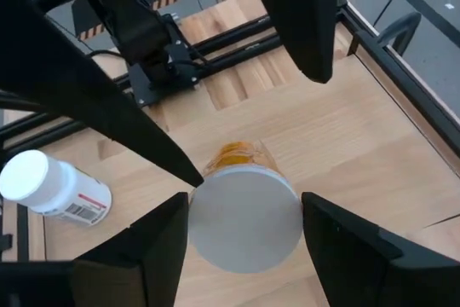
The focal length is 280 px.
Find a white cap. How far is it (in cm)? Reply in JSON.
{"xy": [30, 178], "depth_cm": 21.7}
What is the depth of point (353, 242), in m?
0.070
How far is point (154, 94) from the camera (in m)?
0.514
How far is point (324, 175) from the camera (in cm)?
27.4
